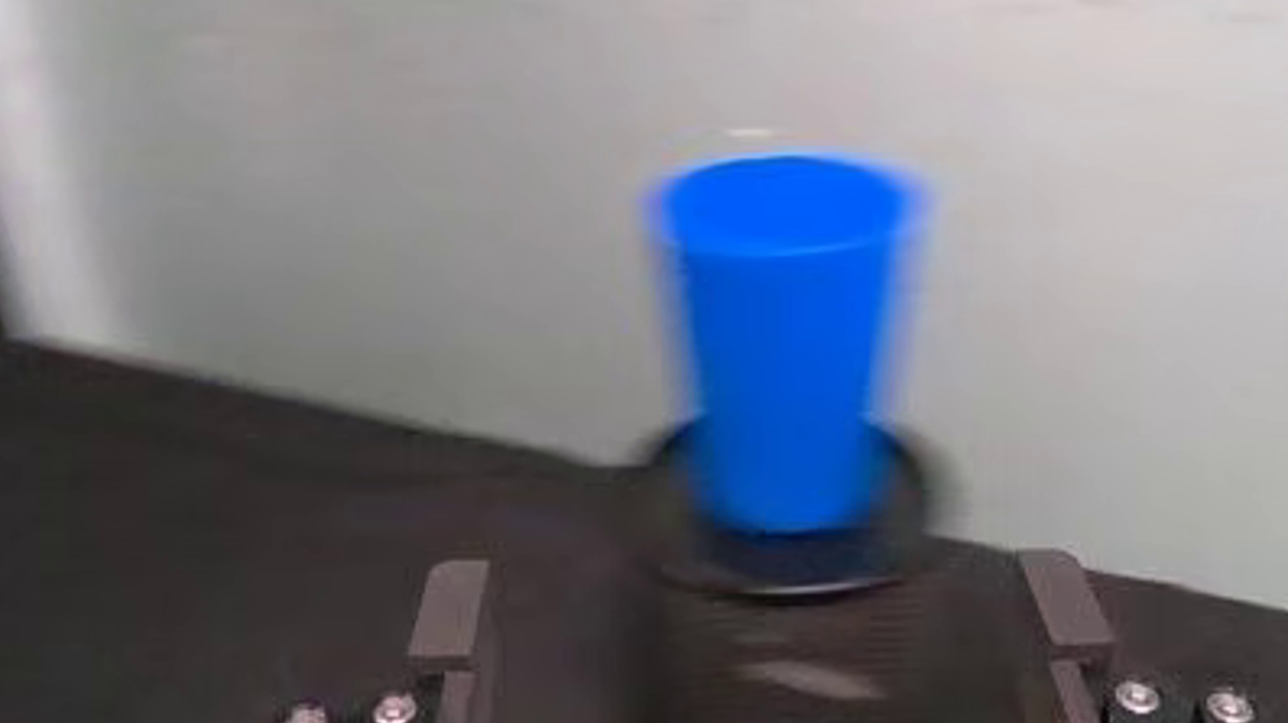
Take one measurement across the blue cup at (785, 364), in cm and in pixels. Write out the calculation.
Actual size ≈ 9.6 cm
Opposite edges: (785, 157), (785, 533)
Apparent size = 533 − 157 = 376 px
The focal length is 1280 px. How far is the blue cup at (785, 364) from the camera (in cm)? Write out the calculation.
Distance = focal length × actual size ÷ apparent size = 1280 × 9.6 ÷ 376 = 32.7 cm
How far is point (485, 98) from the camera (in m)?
0.827
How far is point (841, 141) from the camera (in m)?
0.744
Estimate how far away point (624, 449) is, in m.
0.892
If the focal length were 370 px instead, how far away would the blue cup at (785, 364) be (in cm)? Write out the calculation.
Distance = focal length × actual size ÷ apparent size = 370 × 9.6 ÷ 376 = 9.4 cm
